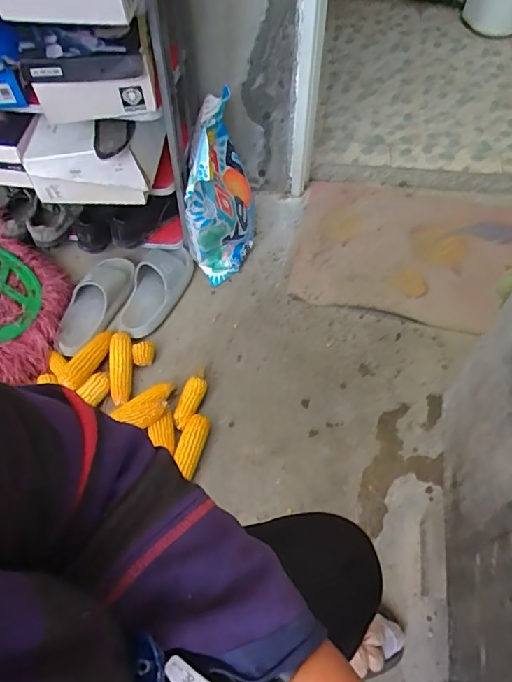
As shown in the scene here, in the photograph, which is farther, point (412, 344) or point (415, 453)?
point (412, 344)

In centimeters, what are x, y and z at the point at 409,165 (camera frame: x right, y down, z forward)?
(41.6, -47.7, 139.5)

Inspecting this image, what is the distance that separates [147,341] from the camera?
116.7 cm

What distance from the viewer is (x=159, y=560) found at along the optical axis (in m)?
0.30

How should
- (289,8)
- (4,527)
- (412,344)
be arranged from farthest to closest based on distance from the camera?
(412,344), (289,8), (4,527)

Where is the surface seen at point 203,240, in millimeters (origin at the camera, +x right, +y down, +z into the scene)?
(-118, -227, 1166)

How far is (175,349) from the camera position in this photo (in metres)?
1.18

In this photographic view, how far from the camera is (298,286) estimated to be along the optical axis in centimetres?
127.0

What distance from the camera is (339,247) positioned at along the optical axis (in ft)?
4.33

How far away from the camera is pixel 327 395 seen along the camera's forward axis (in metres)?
1.13

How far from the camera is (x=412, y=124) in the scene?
1.52 metres

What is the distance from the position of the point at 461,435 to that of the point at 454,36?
171.6 centimetres

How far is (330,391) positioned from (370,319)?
21.4 centimetres

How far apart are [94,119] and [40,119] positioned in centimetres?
12.5

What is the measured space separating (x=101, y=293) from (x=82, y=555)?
3.230 feet

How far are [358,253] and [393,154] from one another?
0.32 meters

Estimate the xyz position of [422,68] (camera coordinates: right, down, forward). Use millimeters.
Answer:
(522, -858, 1618)

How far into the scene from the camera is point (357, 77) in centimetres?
160.1

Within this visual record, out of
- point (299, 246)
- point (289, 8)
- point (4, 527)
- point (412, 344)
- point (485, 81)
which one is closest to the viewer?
point (4, 527)

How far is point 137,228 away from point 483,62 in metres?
1.25

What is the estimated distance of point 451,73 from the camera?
1604 millimetres

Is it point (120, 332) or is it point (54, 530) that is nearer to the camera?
point (54, 530)

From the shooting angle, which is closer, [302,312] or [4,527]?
[4,527]
